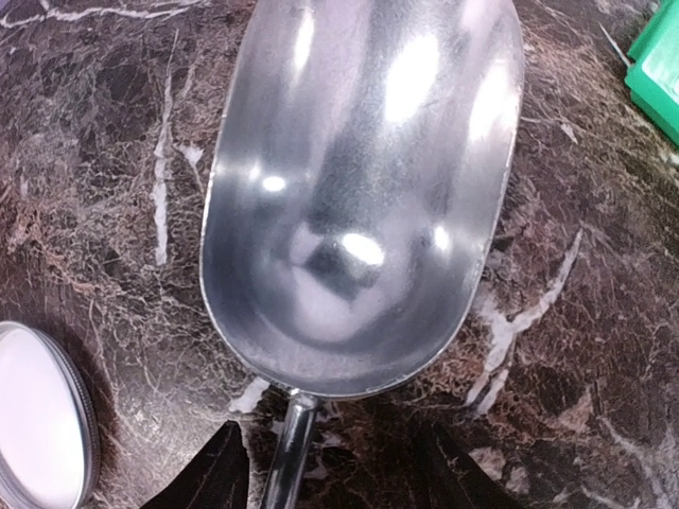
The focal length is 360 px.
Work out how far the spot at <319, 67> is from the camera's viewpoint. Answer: 7.2 cm
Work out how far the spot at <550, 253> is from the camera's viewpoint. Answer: 10.4 cm
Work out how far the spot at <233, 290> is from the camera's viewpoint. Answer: 8.3 cm
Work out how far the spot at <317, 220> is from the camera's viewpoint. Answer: 8.6 cm
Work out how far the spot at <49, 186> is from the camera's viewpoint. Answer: 13.0 cm
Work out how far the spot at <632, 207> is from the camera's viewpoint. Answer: 10.4 cm
